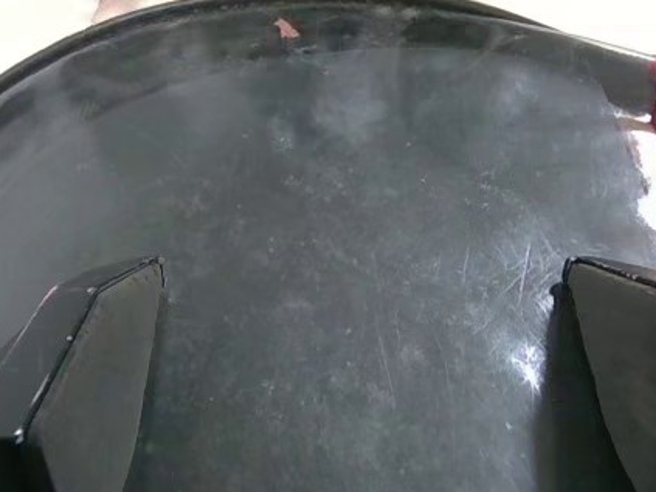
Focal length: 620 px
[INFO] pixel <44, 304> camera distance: 7.6 centimeters
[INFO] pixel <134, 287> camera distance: 9.0 centimeters
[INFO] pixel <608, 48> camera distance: 13.0 centimeters
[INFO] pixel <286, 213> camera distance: 11.8 centimeters
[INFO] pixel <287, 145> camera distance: 12.8 centimeters
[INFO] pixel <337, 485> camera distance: 9.2 centimeters
